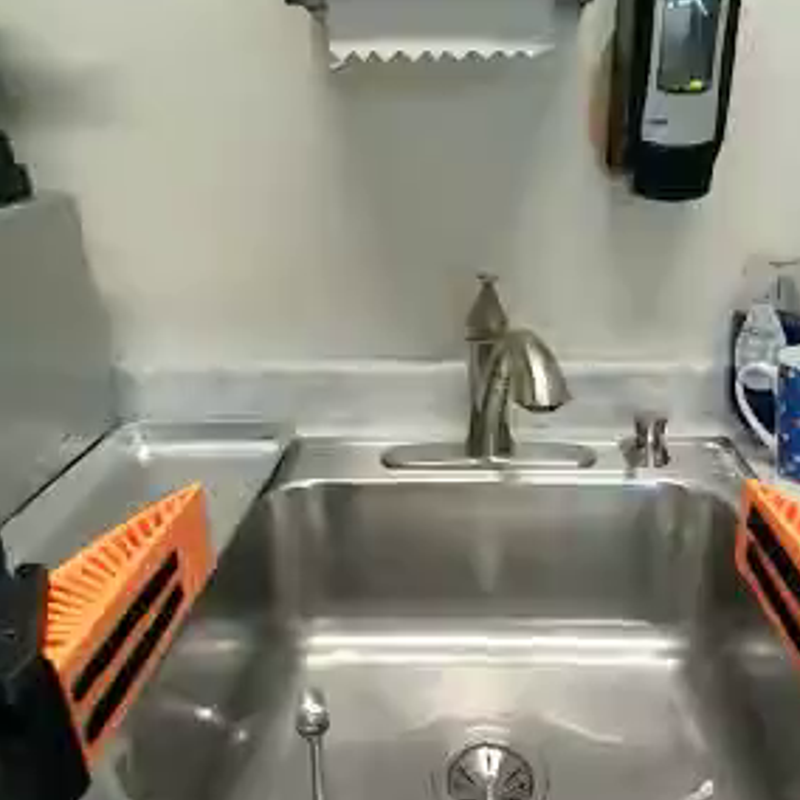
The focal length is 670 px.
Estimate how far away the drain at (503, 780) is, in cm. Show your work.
Actual size ≈ 9.6 cm
Opposite edges: (443, 780), (539, 780)
Apparent size = 539 - 443 = 96 px
Distance from the camera = focal length × actual size / apparent size = 670 × 9.6 / 96 = 67.0 cm
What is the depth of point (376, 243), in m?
0.85
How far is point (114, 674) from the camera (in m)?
0.14
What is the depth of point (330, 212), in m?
0.84
